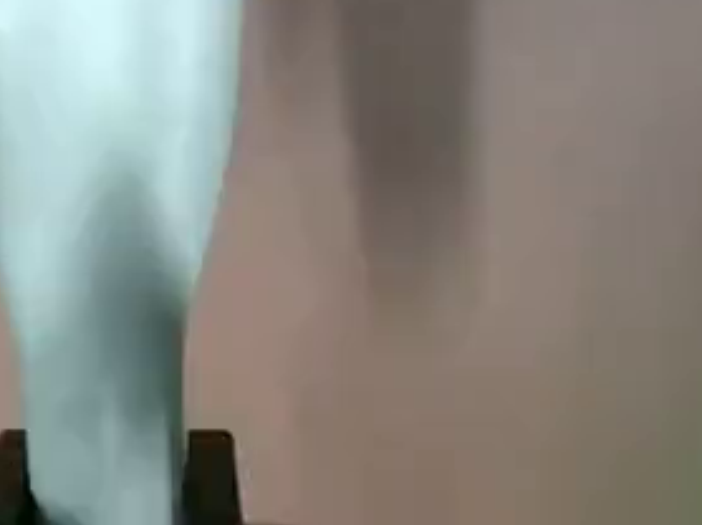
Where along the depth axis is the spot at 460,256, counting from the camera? 27.2 centimeters
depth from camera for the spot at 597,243 27.6 centimeters
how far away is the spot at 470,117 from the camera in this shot 24.2 centimeters
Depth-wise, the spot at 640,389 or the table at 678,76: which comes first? the table at 678,76
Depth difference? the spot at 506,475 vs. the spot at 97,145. 22.8 centimeters
